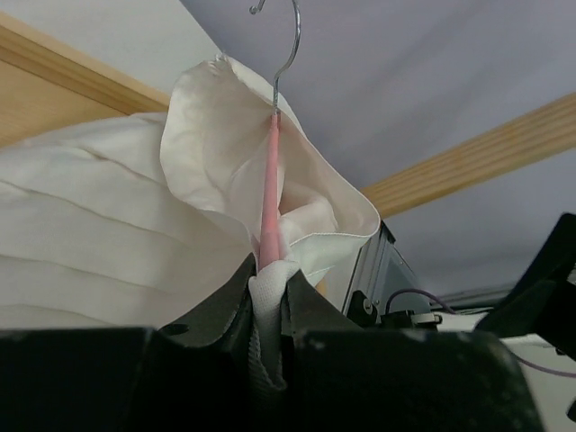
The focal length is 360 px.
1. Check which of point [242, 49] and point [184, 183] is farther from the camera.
Point [242, 49].
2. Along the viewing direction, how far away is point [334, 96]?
About 65.8 cm.
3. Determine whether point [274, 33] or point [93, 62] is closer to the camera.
Point [93, 62].
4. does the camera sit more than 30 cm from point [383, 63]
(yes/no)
Yes.
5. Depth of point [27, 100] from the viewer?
About 35.8 cm.
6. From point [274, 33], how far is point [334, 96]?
About 15.3 cm.
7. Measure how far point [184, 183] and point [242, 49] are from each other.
About 46.5 cm.
